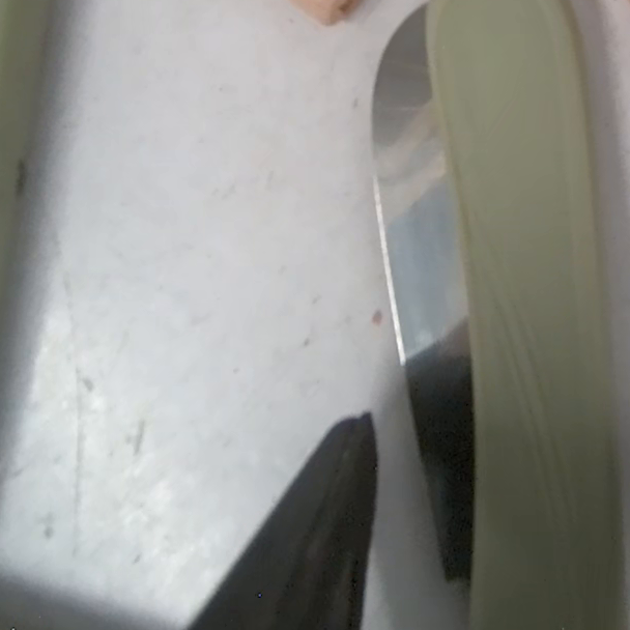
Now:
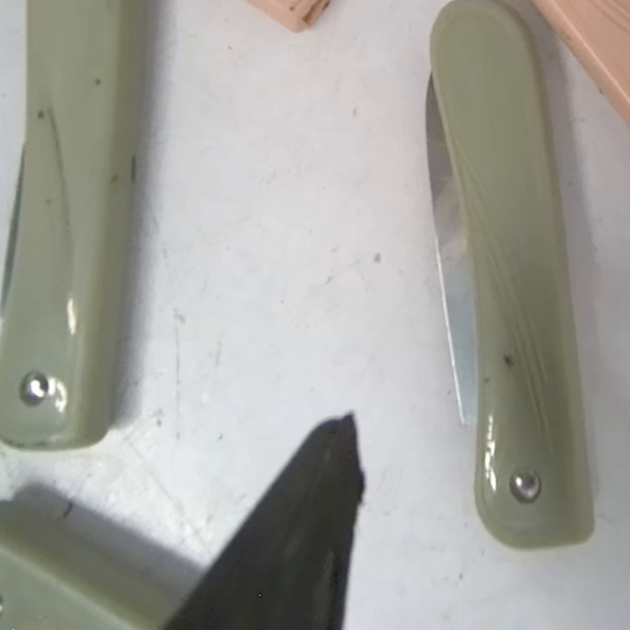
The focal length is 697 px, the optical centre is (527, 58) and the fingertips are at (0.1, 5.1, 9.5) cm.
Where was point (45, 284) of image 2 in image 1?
out of view
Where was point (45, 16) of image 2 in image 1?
out of view
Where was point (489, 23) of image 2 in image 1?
out of view
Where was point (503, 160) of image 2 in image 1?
[526, 185]
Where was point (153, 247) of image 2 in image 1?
[50, 278]
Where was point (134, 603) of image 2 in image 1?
out of view
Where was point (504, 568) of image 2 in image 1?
out of view
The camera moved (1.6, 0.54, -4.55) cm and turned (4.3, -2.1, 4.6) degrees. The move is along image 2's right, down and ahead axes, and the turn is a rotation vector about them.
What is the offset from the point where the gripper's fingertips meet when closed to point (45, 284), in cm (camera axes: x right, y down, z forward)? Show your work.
Match in image 1: out of view, so can't triangulate
Depth ≈ 13.5 cm
Right of the camera ≈ -9.3 cm
Down from the camera ≈ 4.1 cm
From the fingertips = (right, down, depth) - fingertips = (-9.3, 4.1, 13.5) - (0.1, 5.1, 9.5) = (-9.4, -1.0, 4.0) cm
Between the fingers? no
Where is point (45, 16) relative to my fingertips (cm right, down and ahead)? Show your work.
Match in image 1: out of view, so can't triangulate
Depth ≈ 14.5 cm
Right of the camera = (x - centre x) * depth / focal length = (45 - 527) * 14.5 / 697 = -10.0 cm
Down from the camera = (y - centre y) * depth / focal length = (16 - 58) * 14.5 / 697 = -0.9 cm
From the fingertips = (right, down, depth) - fingertips = (-10.0, -0.9, 14.5) - (0.1, 5.1, 9.5) = (-10.1, -6.0, 5.0) cm
Between the fingers? no
